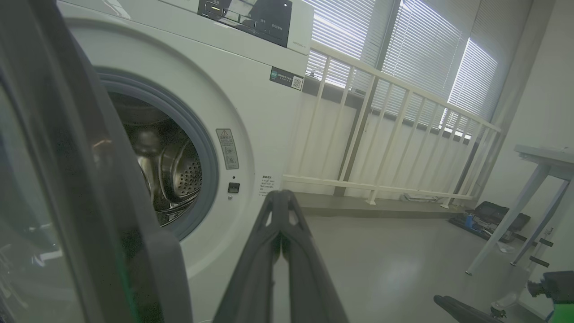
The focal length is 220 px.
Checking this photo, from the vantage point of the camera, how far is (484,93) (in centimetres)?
187.1

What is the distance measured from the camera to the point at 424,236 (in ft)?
4.621

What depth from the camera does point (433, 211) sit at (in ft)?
5.732

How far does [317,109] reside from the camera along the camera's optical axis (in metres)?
1.297

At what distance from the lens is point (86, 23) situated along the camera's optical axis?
0.946 ft

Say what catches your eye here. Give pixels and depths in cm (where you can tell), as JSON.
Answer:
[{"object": "white railing", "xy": [381, 134], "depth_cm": 152.1}, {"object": "door", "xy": [67, 180]}, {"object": "dark case", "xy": [493, 215], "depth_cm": 181.2}]

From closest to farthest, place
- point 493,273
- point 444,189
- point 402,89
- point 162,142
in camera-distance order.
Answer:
1. point 162,142
2. point 493,273
3. point 402,89
4. point 444,189

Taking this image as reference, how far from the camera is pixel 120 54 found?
0.299 metres

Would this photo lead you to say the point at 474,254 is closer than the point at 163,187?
No

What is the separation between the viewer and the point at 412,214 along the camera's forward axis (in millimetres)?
1643

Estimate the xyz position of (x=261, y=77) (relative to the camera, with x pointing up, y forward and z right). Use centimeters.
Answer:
(13.4, 38.0, -4.2)

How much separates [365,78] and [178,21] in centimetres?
126.9

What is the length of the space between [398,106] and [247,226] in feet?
4.743

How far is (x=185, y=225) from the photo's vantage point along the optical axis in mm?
421

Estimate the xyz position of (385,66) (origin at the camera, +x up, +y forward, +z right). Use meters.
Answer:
(0.589, 1.455, 0.656)

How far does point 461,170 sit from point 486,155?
0.335 metres

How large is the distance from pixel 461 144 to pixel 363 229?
4.121 feet

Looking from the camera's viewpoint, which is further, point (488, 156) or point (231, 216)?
point (488, 156)
